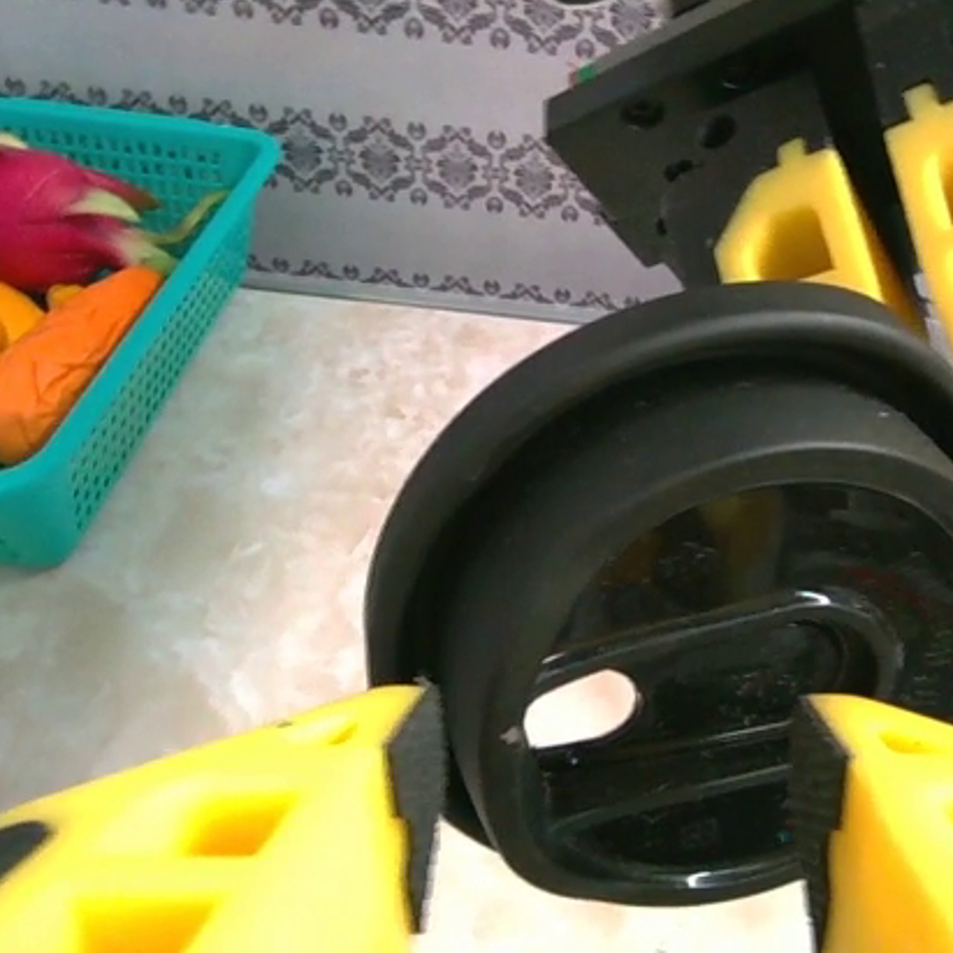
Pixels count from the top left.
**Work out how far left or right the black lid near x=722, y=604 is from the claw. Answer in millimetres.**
About 12 mm right.

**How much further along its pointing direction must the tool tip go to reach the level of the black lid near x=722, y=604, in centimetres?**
Around 1.8 cm forward.

